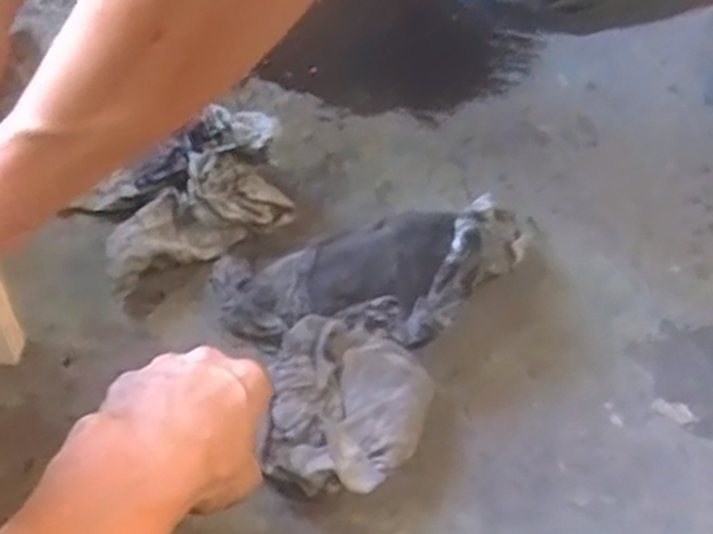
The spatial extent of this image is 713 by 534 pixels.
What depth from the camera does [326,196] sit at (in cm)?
78.0

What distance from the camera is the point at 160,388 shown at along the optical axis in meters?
0.43

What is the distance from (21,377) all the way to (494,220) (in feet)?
1.19

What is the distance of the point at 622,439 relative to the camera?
0.67 metres

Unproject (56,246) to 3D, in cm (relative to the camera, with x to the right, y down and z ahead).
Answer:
(-23.1, -1.6, 71.0)

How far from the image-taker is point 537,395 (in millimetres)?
688

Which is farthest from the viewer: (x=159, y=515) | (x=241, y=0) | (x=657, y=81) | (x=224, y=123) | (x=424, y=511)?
(x=657, y=81)

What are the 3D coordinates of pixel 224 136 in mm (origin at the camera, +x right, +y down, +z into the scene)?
(-100, -100, 705)

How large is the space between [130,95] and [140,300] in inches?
11.54

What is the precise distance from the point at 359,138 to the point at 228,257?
16.7cm

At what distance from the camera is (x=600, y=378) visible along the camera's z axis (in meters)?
0.70

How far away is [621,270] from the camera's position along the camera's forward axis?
75.1 cm

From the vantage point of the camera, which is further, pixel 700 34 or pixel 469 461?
pixel 700 34

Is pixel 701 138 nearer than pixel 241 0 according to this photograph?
No

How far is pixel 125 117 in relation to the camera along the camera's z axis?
1.454ft

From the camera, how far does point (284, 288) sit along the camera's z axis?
2.271ft

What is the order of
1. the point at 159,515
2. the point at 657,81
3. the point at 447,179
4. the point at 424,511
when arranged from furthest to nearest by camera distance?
the point at 657,81 → the point at 447,179 → the point at 424,511 → the point at 159,515

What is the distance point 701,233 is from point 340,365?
344 mm

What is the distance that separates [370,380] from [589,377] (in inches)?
7.09

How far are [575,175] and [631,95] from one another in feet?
0.45

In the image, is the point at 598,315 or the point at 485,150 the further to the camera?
the point at 485,150

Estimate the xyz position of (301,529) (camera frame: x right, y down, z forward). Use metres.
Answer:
(-0.036, 0.174, 0.616)

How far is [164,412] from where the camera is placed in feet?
1.31
